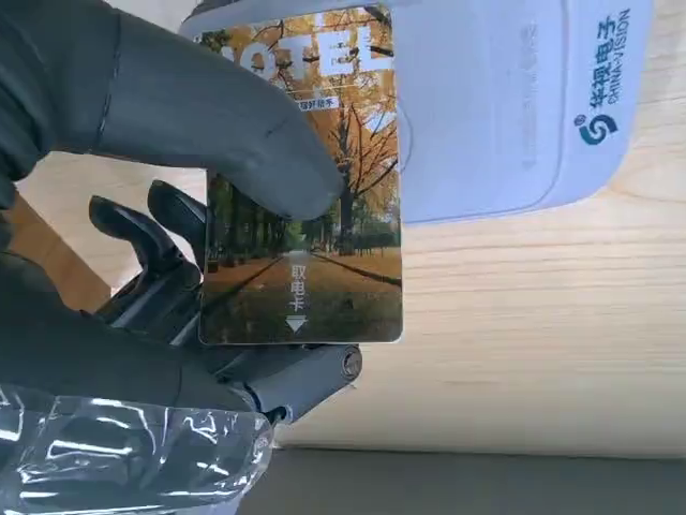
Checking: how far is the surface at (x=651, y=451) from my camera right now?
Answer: Somewhere near 0.360 metres.
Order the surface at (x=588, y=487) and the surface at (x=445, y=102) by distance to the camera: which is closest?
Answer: I'd say the surface at (x=445, y=102).
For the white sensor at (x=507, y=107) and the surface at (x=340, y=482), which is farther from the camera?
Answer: The surface at (x=340, y=482) is further away.
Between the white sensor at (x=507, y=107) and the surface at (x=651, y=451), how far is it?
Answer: Best guess: 0.353 metres.
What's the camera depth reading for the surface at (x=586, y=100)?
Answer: I'd estimate 0.131 metres.
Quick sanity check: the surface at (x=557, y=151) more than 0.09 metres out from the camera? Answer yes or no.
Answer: Yes.
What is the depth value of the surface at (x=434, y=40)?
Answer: About 0.125 metres from the camera.
